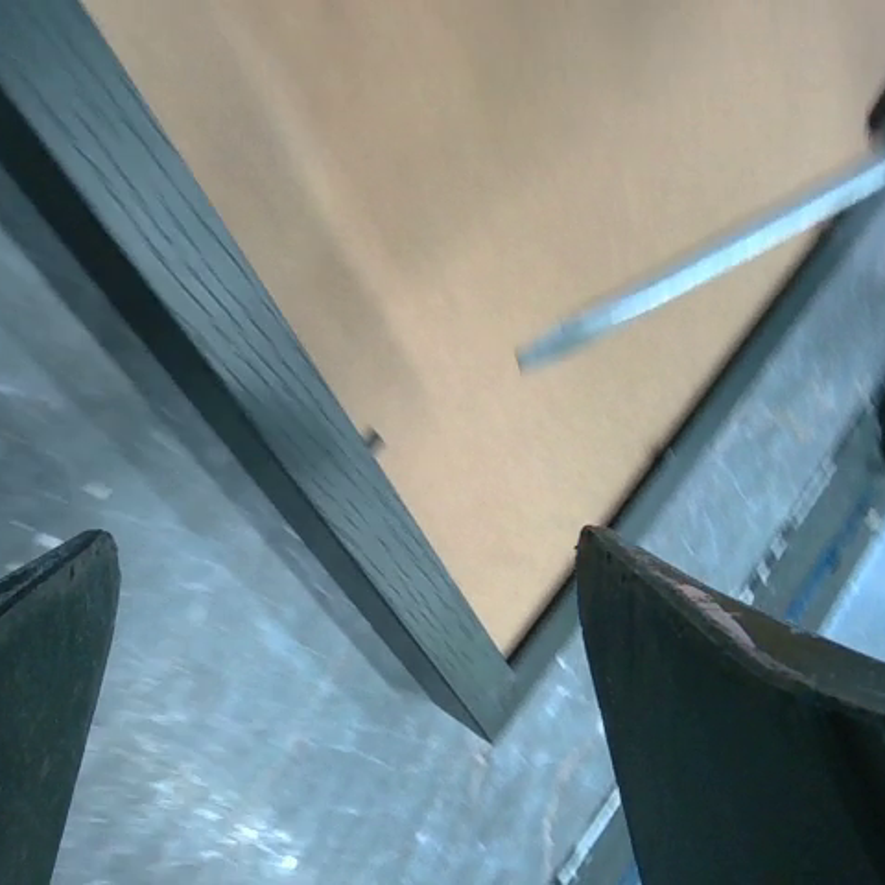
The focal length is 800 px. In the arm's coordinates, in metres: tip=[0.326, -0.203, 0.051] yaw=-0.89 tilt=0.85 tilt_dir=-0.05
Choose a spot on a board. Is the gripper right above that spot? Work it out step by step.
Board: at (463, 157)
Going straight down, the gripper lands at: (227, 482)
Gap right in the image ~ 0.054 m
Gap up in the image ~ 0.071 m
Image right, in the arm's axes = (cos(yaw), sin(yaw)) = (cos(-0.89), sin(-0.89)) = (0.629, -0.777)
Image up, in the arm's axes = (-sin(yaw), cos(yaw)) = (0.777, 0.629)
Move = gap right * image right + gap up * image up = 0.054 * (0.629, -0.777) + 0.071 * (0.777, 0.629) = (0.089, 0.003) m
Target = tip + move = (0.326, -0.203) + (0.089, 0.003) = (0.415, -0.200) m
Length of the move = sqrt(0.089**2 + 0.003**2) = 0.089 m
Lined up (within 0.02 m)? 0.089 >= 0.02, so no
